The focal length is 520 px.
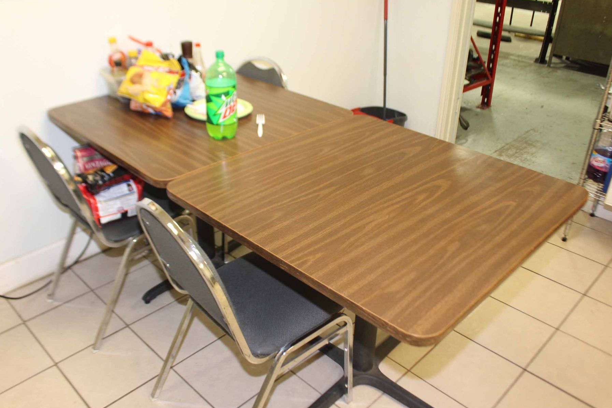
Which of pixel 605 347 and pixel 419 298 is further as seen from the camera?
pixel 605 347

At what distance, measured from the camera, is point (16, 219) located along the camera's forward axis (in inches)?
85.0

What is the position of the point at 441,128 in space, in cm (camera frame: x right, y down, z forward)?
(83, -46, 319)

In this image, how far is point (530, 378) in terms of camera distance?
1822 mm

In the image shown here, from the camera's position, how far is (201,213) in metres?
1.37

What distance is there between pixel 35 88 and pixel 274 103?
0.91 m

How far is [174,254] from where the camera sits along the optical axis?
126cm

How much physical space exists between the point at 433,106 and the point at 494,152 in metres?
0.57

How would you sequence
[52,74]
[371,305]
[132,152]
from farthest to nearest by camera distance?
[52,74]
[132,152]
[371,305]

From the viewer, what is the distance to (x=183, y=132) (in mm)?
1822

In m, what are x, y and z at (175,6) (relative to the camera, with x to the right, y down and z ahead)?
(-0.56, -0.85, 2.25)

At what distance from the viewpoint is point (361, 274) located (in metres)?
1.13

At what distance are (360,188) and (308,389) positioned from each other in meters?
0.75

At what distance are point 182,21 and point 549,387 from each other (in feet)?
6.74

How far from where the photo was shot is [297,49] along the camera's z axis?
9.42 ft

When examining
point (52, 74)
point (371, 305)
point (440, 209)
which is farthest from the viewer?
point (52, 74)

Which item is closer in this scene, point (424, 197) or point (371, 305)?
point (371, 305)

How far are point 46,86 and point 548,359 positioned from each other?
2.15 m

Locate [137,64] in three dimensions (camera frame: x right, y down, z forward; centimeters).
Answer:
(-63, -52, 197)

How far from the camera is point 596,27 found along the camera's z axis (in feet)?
15.0

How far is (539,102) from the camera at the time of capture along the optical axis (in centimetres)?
422

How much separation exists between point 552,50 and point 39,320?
192 inches
